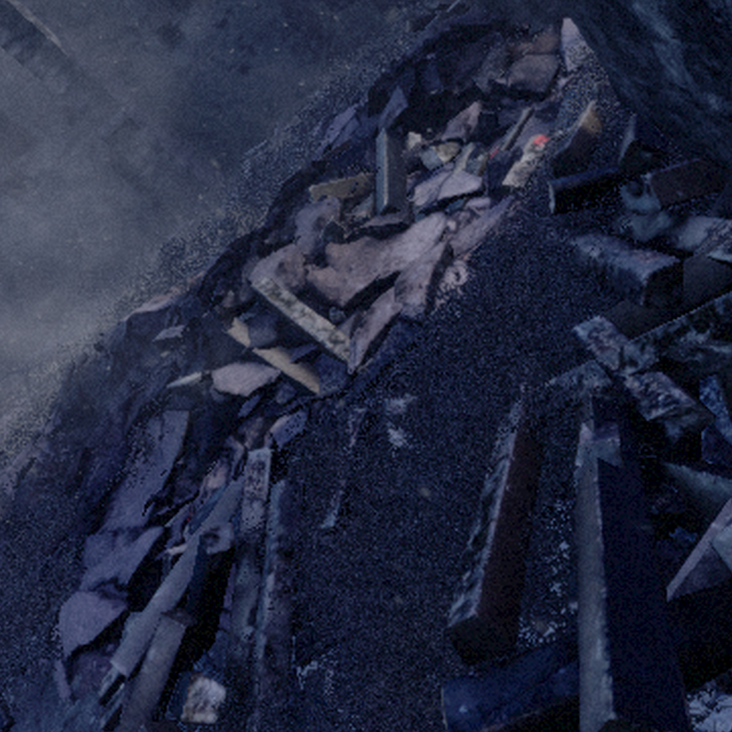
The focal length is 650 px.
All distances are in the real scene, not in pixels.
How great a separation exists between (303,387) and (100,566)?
2323 millimetres

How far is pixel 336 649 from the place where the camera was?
3.24 m

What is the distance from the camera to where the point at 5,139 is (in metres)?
12.6

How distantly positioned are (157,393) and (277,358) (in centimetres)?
167

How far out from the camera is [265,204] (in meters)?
9.08

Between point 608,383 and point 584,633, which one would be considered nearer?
point 584,633

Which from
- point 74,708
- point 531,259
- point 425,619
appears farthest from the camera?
point 74,708

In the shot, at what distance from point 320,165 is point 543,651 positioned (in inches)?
229

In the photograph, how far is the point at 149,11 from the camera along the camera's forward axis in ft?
37.1

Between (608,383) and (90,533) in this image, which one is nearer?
(608,383)

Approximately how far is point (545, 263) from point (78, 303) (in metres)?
12.4

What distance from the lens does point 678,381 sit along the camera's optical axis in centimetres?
270

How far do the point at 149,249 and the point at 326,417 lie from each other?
8770 mm

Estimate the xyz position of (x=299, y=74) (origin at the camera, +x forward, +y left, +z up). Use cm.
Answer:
(1215, 124, 566)

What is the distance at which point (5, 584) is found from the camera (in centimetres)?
662

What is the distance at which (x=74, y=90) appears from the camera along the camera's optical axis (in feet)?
35.5

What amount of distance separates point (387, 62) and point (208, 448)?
6.20 m

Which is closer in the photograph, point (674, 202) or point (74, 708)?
point (674, 202)

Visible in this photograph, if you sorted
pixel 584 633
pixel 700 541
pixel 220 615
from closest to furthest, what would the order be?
pixel 584 633
pixel 700 541
pixel 220 615

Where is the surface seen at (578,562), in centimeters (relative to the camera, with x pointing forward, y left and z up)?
(241, -79, -70)

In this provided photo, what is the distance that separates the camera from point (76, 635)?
17.2 ft

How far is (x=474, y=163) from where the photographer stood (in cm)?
575

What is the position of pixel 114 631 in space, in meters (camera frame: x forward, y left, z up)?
(5.19, 1.77, -1.87)
